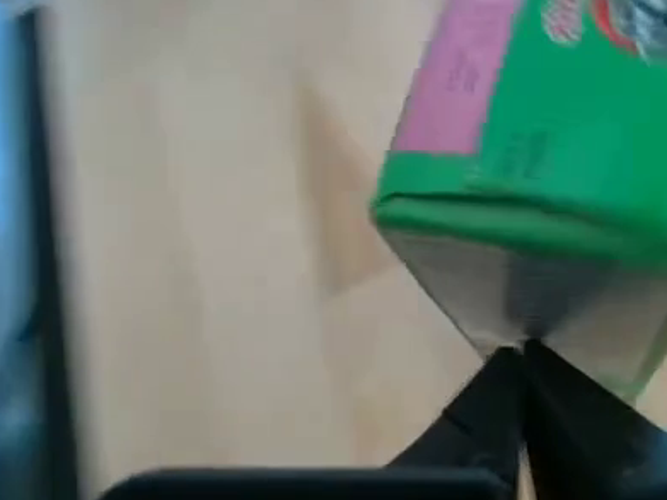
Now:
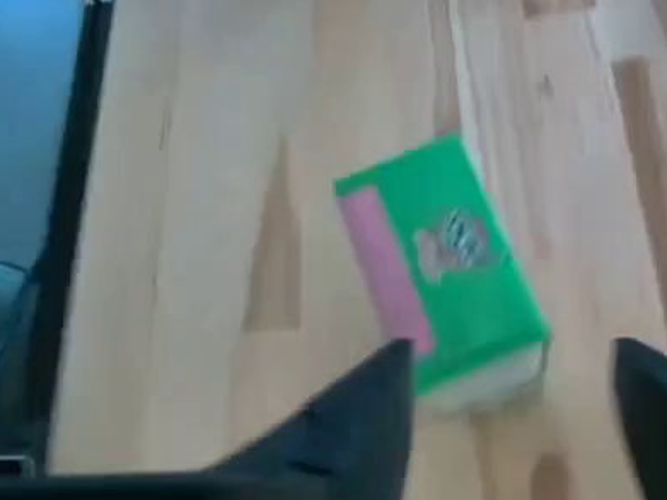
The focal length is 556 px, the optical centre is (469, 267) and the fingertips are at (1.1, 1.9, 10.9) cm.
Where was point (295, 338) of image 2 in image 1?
[387, 284]
